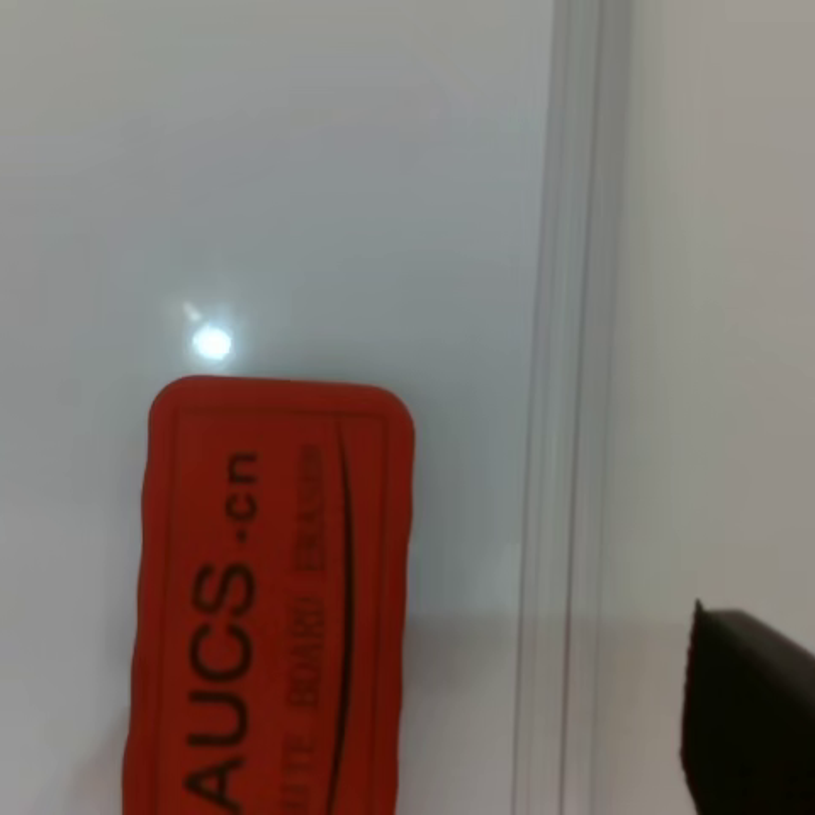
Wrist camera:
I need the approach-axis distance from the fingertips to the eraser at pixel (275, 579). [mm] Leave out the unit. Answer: 92
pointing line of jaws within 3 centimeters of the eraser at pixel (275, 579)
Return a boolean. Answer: false
